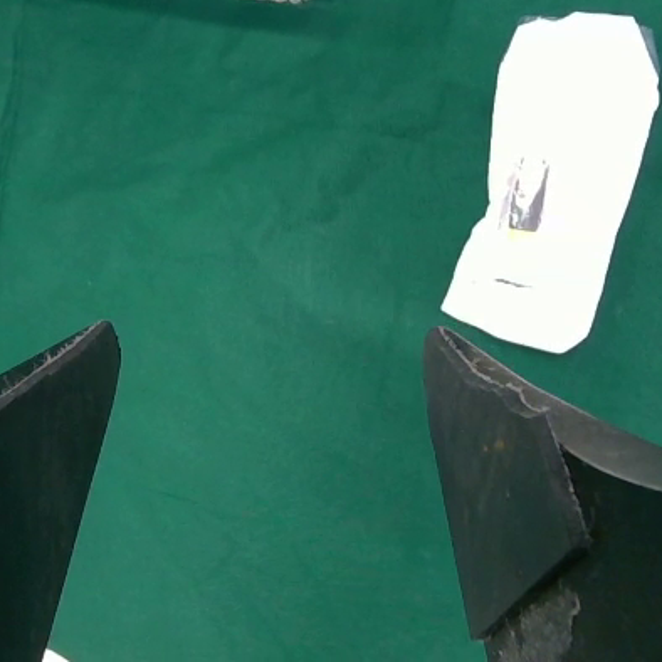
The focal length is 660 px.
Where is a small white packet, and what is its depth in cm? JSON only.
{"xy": [577, 78], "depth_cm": 22.1}
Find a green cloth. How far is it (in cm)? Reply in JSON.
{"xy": [246, 182], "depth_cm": 28.7}
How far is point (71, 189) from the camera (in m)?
0.326
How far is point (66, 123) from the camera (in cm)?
32.5
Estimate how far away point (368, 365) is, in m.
0.269
